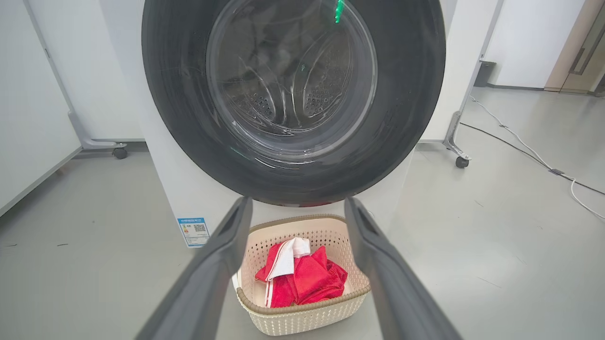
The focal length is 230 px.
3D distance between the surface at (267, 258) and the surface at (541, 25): 150.2 in
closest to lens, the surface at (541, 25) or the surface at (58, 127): the surface at (58, 127)
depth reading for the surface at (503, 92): 104.1 in
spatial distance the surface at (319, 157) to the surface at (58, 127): 44.6 in
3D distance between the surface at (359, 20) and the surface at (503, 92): 132.1 in
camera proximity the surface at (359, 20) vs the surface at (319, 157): the surface at (359, 20)
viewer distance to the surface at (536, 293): 22.4 in
